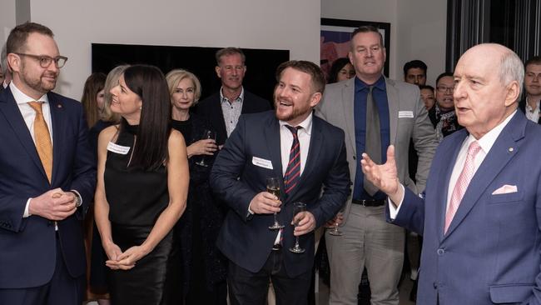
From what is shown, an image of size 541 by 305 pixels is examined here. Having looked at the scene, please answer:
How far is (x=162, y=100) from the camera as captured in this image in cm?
289

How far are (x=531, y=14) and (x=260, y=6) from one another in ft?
10.1

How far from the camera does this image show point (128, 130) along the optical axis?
2.96 m

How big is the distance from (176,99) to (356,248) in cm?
165

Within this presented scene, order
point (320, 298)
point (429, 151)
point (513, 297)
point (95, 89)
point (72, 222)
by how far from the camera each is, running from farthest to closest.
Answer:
point (320, 298), point (95, 89), point (429, 151), point (72, 222), point (513, 297)

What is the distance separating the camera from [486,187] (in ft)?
6.57

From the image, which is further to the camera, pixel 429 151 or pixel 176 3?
pixel 176 3

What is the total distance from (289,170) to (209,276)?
142 centimetres

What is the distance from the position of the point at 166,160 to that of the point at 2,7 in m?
3.72

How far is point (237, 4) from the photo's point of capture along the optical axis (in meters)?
5.70

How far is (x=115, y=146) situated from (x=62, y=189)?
339 mm

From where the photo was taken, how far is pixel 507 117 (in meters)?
2.09

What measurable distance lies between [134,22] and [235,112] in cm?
145

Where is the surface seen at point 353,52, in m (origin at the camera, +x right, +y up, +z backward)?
(0.53, 0.64, -3.58)

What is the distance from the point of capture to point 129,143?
291cm

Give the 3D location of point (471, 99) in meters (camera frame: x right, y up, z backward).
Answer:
(0.74, 0.19, -2.05)

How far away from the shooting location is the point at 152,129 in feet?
9.38

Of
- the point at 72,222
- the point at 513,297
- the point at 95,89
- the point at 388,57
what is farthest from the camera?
the point at 388,57

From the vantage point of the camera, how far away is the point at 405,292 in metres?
5.32

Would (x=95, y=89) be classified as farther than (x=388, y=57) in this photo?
No

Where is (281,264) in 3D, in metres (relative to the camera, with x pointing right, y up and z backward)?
(0.06, -0.61, -3.02)

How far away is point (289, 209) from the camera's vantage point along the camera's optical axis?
9.85ft

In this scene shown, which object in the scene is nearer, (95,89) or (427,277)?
(427,277)
